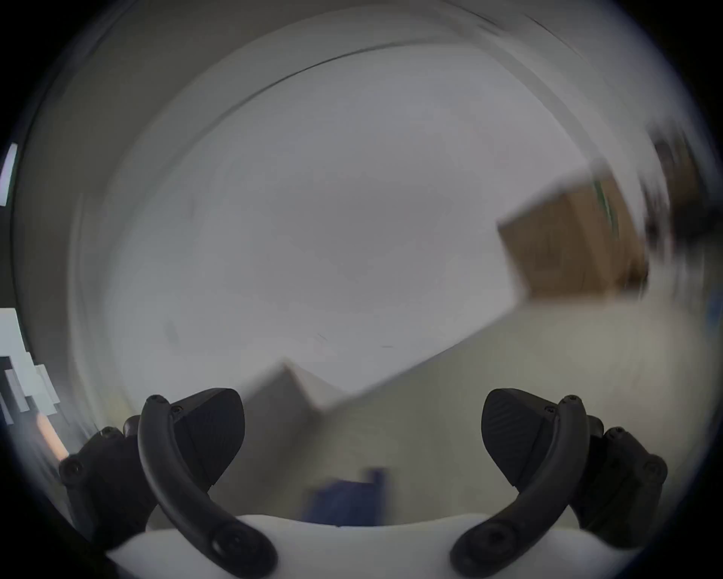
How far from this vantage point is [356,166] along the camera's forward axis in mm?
1212

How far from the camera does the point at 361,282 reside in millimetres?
1206

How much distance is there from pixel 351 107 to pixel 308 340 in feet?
5.561

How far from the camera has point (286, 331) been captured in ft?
4.203

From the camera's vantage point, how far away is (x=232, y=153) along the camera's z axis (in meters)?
1.394

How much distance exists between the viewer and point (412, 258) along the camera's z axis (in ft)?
3.814

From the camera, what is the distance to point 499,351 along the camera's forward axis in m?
0.722

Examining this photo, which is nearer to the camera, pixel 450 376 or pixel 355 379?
pixel 450 376

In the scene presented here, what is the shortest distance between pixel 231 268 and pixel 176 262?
2.603ft

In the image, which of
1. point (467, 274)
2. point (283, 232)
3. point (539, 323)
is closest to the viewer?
point (539, 323)

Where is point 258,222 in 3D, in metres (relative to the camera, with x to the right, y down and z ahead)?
(-0.710, -0.466, 1.317)

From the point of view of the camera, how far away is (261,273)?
1.309 meters

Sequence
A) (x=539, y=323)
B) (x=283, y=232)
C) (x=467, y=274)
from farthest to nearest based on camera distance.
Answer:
(x=283, y=232) > (x=467, y=274) > (x=539, y=323)

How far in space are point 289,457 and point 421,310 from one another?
983mm

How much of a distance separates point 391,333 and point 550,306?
848 millimetres

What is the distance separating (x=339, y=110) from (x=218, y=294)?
165.5 centimetres

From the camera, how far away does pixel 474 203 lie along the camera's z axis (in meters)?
1.103

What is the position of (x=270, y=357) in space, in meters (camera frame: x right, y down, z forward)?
(-0.606, 0.450, 1.303)

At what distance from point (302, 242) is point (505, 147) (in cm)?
153.9

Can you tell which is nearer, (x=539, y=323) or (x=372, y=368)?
(x=539, y=323)

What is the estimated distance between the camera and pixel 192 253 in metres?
1.434

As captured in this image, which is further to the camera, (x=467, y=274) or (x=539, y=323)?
(x=467, y=274)

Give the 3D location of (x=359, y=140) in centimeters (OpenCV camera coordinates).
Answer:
(-1.9, -100.7, 120.9)
